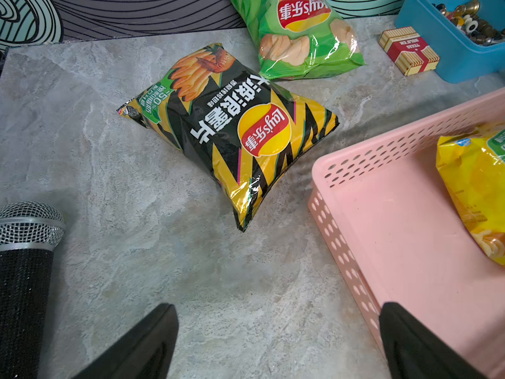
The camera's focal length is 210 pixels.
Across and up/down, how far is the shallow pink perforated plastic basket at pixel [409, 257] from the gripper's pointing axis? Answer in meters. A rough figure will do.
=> Move 0.15 meters to the right and 0.09 meters down.
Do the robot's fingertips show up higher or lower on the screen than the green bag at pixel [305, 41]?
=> The robot's fingertips are lower in the image.
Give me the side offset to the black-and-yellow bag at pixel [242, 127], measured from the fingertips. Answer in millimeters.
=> About 37 millimeters to the left.
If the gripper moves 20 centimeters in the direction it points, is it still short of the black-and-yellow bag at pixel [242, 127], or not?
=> No.
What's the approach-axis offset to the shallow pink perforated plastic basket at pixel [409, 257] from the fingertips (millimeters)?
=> Estimated 126 millimeters.
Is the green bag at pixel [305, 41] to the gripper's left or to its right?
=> Right for the green bag at pixel [305, 41].
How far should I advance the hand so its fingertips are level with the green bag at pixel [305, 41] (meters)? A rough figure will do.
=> It's 0.28 meters.
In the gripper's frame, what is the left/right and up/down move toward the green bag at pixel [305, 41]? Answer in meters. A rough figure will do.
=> The sideways and vertical offset from the gripper's axis to the green bag at pixel [305, 41] is 0.04 meters to the right and 0.13 meters up.
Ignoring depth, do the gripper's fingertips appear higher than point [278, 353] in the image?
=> Yes.
